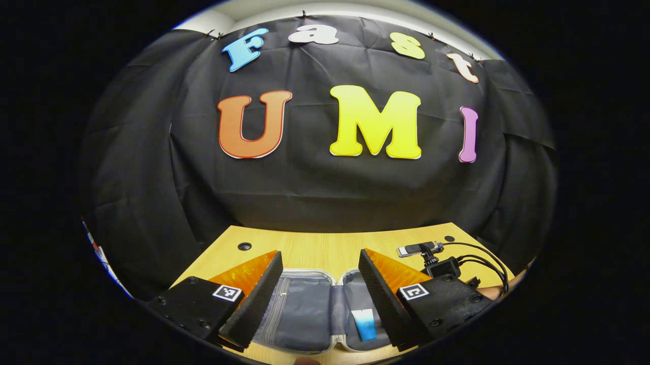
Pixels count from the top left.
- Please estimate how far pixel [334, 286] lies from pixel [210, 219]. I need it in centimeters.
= 60.3
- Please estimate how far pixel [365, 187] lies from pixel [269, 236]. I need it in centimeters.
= 40.0
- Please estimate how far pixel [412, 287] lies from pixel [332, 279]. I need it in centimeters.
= 28.0
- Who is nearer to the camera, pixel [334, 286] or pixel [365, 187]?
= pixel [334, 286]
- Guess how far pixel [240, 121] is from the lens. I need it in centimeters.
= 48.6
